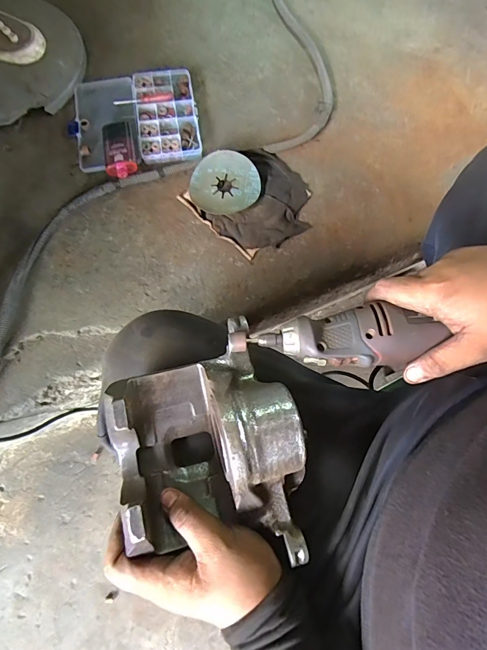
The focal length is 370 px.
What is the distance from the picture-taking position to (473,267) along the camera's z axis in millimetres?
243

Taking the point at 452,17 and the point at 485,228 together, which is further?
the point at 452,17

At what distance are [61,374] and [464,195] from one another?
22.20 inches

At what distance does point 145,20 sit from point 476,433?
0.847 metres

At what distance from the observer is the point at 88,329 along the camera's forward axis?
0.521 metres

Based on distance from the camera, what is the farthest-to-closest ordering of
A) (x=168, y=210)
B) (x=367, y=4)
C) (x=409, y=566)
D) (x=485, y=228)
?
(x=367, y=4)
(x=168, y=210)
(x=485, y=228)
(x=409, y=566)

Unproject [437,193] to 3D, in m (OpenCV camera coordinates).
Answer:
(0.316, -0.215, 0.597)

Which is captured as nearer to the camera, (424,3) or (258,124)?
(258,124)

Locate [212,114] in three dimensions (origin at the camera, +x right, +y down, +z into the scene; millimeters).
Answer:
(-54, -364, 634)

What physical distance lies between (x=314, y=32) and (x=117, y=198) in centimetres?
50.0

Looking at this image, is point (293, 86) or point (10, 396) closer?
point (10, 396)

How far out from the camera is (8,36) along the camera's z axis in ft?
1.941

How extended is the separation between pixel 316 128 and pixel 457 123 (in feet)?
0.835

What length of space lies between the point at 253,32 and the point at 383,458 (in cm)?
78.0

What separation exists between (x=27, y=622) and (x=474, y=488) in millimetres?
764

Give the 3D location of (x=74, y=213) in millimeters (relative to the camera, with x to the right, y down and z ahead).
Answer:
(-260, -172, 564)

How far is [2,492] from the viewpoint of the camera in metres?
0.652

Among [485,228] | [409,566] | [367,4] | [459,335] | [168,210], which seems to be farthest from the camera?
[367,4]

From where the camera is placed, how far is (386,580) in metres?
0.200

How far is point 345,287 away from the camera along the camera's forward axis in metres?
0.591

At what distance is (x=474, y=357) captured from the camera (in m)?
0.239

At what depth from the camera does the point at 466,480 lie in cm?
16.6

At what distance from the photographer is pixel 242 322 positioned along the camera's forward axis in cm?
29.1
